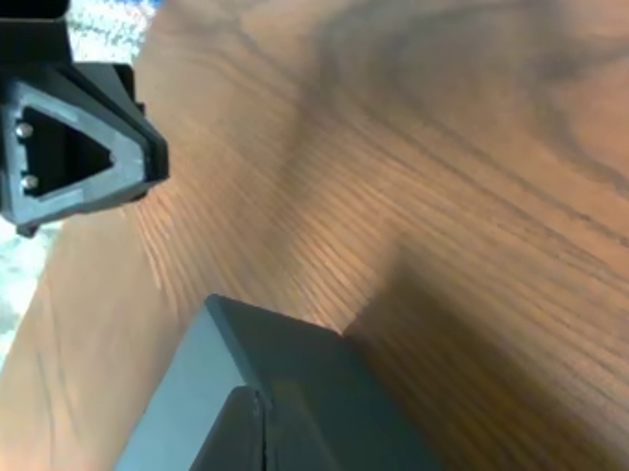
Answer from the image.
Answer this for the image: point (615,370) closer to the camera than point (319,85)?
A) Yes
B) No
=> A)
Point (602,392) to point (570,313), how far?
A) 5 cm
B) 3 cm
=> B)
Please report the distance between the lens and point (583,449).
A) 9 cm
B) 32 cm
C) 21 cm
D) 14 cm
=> C)
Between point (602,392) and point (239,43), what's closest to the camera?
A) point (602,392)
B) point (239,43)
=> A)
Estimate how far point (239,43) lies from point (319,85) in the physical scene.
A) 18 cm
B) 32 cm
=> A)
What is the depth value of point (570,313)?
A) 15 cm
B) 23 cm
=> B)
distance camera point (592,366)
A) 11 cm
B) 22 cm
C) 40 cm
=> B)
